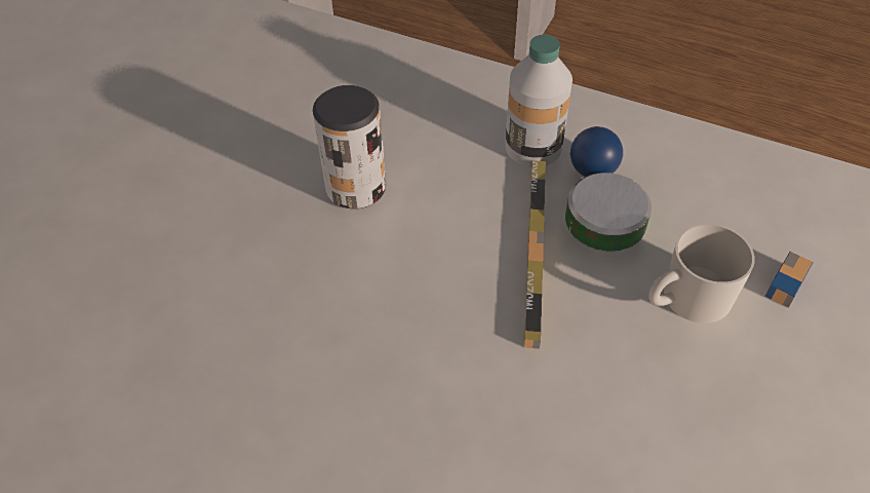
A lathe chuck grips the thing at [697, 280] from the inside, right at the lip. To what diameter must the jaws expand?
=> roughly 6.7 centimeters
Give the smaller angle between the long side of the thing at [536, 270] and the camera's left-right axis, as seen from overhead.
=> roughly 84 deg
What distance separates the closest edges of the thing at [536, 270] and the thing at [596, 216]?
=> roughly 2.3 centimeters
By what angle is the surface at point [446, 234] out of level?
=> roughly 0 deg
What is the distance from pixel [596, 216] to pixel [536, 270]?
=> roughly 8.5 centimeters
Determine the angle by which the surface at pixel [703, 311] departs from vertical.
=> roughly 3 deg
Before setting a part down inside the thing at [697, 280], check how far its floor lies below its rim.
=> roughly 6.2 centimeters
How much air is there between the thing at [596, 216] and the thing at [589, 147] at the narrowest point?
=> roughly 0.4 centimeters
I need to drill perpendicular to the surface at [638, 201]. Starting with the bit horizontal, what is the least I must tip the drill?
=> roughly 90 deg
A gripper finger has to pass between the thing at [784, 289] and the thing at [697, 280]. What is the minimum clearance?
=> roughly 3.0 centimeters
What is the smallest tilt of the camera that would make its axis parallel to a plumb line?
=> roughly 39 deg
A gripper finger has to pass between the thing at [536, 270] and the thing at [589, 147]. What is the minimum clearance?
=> roughly 2.7 centimeters
